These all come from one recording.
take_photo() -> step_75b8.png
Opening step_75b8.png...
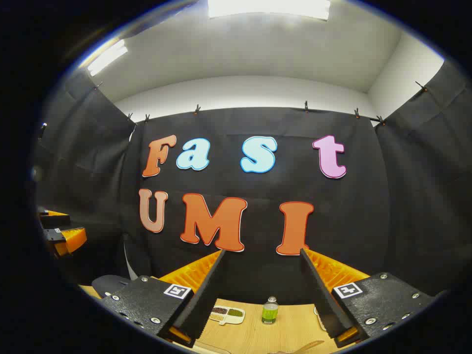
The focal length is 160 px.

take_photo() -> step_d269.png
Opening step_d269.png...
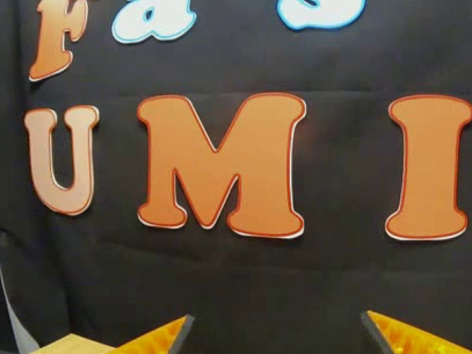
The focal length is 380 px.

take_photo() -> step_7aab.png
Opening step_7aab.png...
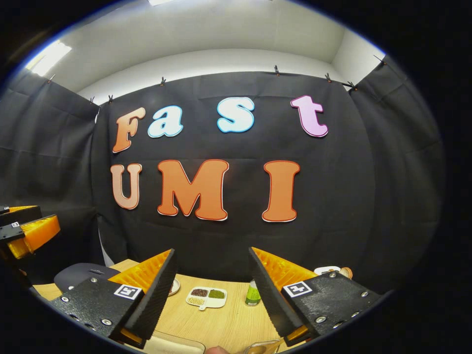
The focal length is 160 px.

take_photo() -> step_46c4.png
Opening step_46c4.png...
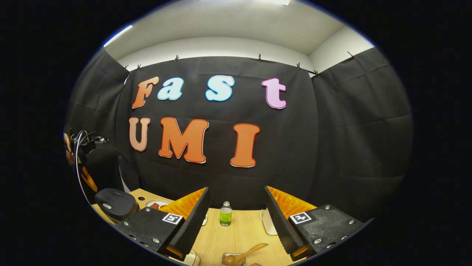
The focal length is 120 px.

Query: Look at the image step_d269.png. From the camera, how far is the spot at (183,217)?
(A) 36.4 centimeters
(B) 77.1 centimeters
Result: (B)
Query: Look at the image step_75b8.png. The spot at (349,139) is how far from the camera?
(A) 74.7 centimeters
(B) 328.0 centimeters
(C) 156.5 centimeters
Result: (A)
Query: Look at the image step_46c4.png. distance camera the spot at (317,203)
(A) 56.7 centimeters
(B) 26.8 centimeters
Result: (A)
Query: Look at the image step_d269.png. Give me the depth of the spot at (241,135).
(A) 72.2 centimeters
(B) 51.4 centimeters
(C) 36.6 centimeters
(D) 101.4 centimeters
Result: (A)
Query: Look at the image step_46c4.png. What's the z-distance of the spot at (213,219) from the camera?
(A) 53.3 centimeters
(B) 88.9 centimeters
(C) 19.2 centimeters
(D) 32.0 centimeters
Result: (A)
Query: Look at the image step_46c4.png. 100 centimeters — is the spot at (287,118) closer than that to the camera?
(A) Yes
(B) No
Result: (A)
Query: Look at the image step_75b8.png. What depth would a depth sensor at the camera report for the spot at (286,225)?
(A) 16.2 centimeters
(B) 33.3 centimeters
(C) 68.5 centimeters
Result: (C)
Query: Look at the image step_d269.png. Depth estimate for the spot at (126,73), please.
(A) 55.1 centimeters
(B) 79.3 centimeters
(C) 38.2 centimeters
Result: (B)
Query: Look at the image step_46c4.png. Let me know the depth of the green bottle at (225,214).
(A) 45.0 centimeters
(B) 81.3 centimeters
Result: (A)
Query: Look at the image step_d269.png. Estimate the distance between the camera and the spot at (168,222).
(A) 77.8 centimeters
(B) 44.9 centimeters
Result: (A)
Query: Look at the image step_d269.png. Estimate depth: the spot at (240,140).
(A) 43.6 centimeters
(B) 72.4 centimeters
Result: (B)
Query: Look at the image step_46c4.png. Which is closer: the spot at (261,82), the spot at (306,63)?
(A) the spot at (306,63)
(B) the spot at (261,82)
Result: (B)
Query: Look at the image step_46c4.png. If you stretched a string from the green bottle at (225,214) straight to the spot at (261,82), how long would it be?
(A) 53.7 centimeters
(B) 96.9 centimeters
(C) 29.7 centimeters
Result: (B)
